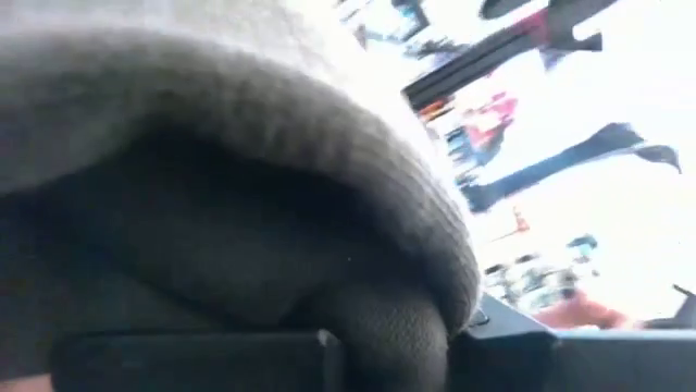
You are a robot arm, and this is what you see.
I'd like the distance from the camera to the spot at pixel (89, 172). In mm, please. 60
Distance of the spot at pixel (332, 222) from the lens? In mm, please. 65
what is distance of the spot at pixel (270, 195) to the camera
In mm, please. 64
